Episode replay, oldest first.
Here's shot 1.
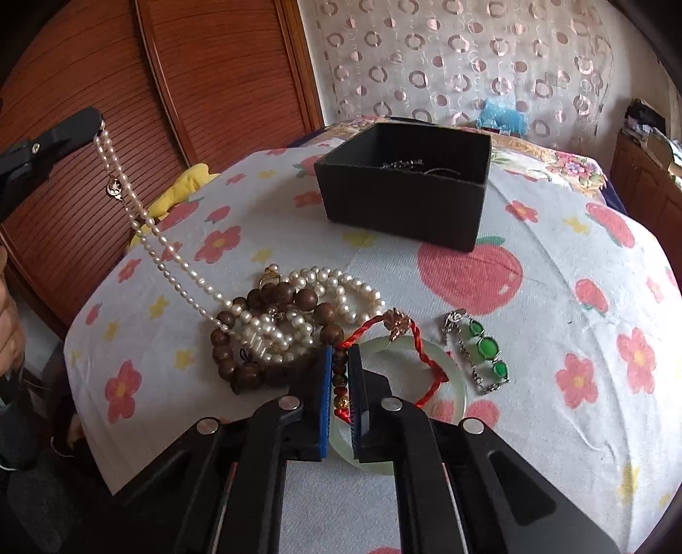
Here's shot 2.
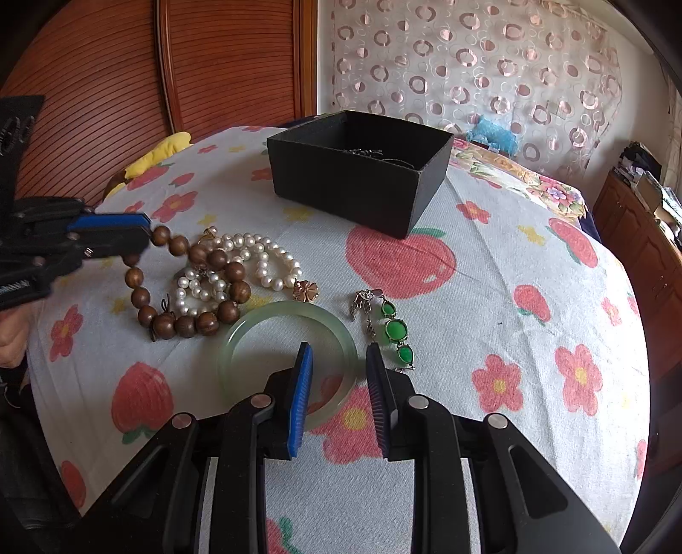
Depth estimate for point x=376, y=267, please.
0.170 m
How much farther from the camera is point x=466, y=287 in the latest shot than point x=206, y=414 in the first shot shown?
0.030 m
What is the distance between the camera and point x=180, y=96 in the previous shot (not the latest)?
0.590 m
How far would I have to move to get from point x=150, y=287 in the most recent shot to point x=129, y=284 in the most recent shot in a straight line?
0.040 m
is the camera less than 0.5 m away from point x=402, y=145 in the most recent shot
yep
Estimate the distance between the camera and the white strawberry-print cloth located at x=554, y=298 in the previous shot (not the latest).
0.136 m
